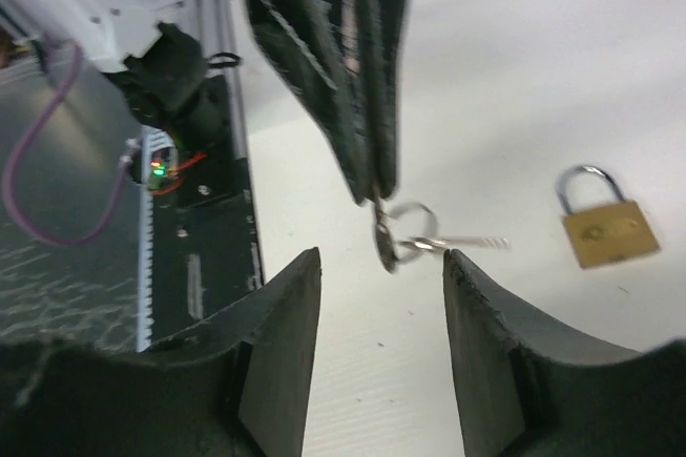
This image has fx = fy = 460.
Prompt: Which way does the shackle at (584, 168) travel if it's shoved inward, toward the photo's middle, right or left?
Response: left

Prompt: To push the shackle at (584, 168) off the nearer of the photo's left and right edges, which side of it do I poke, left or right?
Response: left

